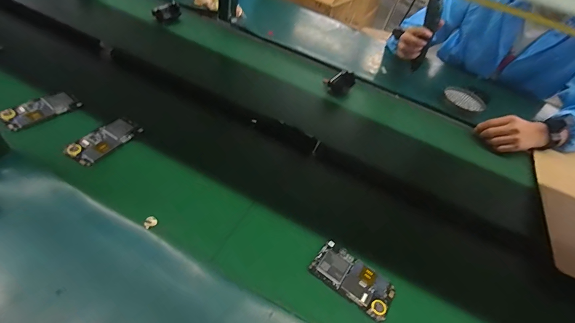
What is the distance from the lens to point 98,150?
0.557 meters

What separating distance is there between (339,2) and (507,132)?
83.4 centimetres

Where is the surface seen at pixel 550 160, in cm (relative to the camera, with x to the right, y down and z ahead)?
(64.9, -0.4, 77.8)

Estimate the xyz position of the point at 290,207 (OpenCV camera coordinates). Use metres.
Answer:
(0.006, 0.100, 0.676)

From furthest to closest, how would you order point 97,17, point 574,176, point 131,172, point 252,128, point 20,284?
point 97,17, point 574,176, point 252,128, point 131,172, point 20,284

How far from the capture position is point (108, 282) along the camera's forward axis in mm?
412

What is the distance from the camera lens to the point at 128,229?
452mm

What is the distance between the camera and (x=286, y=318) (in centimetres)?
40.8

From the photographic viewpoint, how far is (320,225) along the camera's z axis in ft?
2.210

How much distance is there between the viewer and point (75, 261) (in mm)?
419

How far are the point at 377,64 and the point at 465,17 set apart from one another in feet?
0.940

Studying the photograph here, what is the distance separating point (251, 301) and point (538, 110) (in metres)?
1.135

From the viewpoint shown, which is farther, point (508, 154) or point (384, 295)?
point (508, 154)

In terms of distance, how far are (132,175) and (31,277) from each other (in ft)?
0.663

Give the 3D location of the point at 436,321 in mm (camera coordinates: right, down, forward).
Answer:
(249, 268, 528)

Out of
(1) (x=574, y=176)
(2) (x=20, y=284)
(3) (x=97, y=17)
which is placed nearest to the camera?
(2) (x=20, y=284)

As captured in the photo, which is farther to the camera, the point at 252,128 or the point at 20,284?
the point at 252,128

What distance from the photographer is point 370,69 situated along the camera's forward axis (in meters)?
1.013

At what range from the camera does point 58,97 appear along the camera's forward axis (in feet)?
2.082

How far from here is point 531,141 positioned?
75.3 cm

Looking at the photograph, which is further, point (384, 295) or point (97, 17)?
point (97, 17)

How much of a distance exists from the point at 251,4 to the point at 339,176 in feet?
3.354

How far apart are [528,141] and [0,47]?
1242 millimetres
